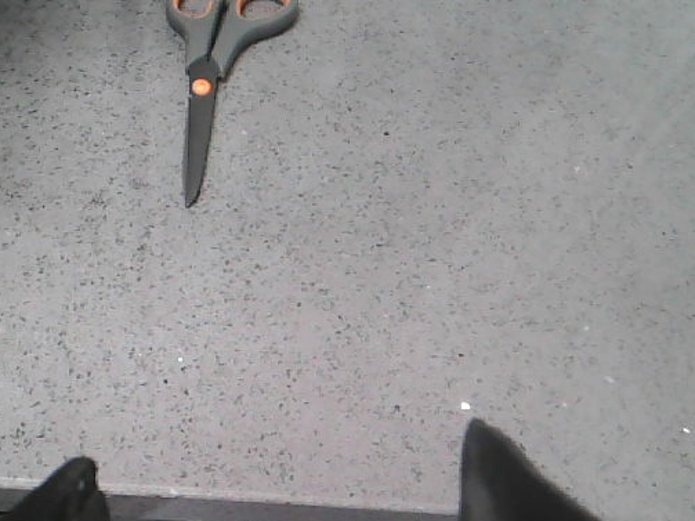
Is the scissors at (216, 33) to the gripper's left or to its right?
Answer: left
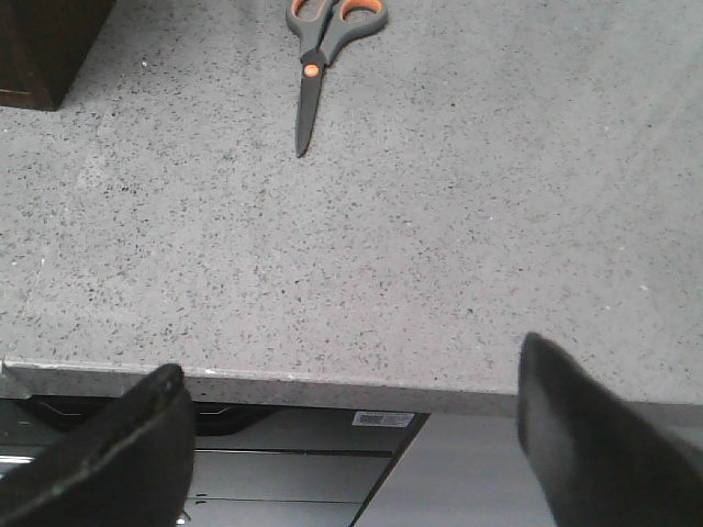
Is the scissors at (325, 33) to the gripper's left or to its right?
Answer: left
